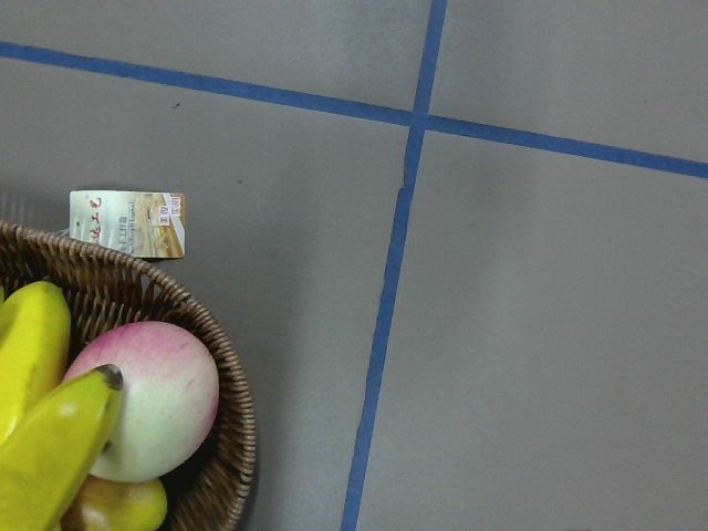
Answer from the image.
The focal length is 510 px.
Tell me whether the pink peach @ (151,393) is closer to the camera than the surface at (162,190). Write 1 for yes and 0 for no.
1
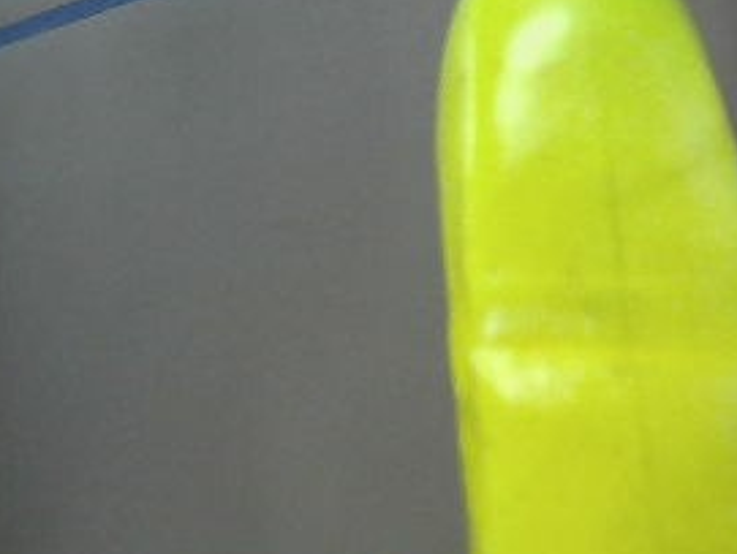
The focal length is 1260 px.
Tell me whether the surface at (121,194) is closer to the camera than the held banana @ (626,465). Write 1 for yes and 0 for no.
0
